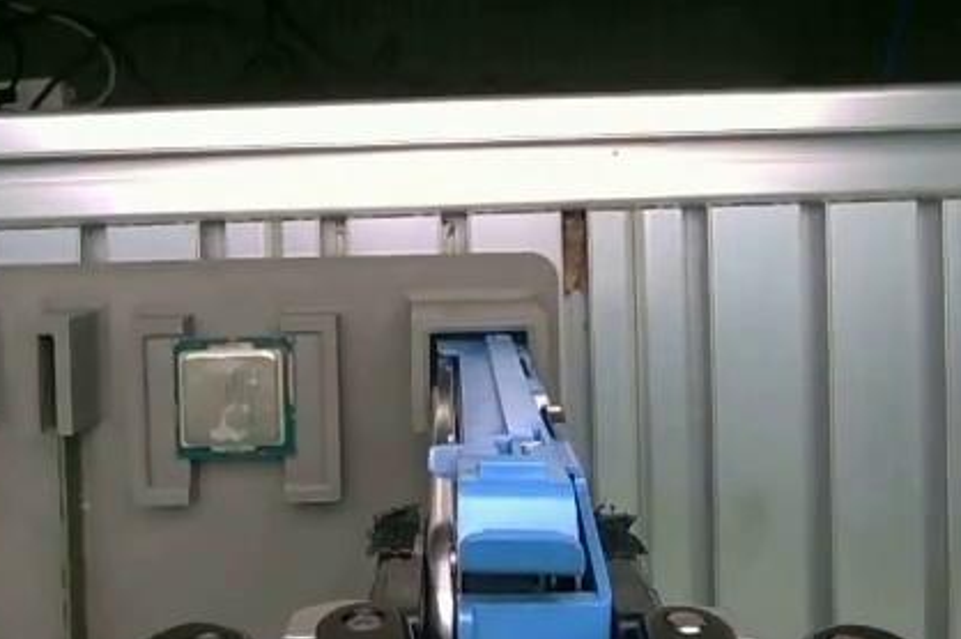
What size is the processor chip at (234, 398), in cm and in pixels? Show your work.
True size: about 3.6 cm
Opposite edges: (234, 339), (234, 453)
Size in pixels = 453 - 339 = 114 px
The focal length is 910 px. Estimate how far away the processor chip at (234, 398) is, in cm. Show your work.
Depth = focal length * true size / size in pixels = 910 * 3.6 / 114 = 28.7 cm
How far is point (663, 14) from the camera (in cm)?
115.4
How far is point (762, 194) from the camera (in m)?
0.30
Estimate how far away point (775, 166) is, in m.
0.30
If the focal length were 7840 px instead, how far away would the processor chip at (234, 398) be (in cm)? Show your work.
Depth = focal length * true size / size in pixels = 7840 * 3.6 / 114 = 247.6 cm
